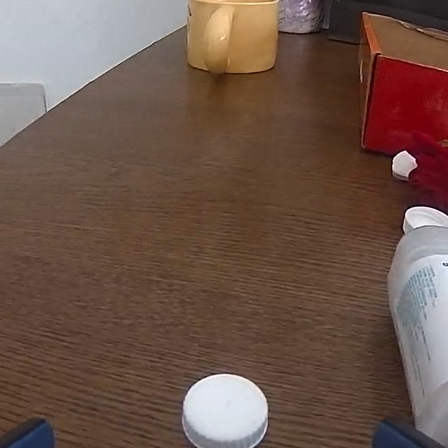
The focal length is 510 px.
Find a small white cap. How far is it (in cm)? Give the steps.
Location: (226, 413)
Endpoints: (182, 414), (267, 414)
Span in the image = 267 - 182 = 85 px
Actual span ~ 2.9 cm
Distance = focal length * actual span / span in the image = 510 * 2.9 / 85 = 17.4 cm
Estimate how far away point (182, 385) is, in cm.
18.9
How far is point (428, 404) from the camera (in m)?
0.152
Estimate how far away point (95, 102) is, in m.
0.419
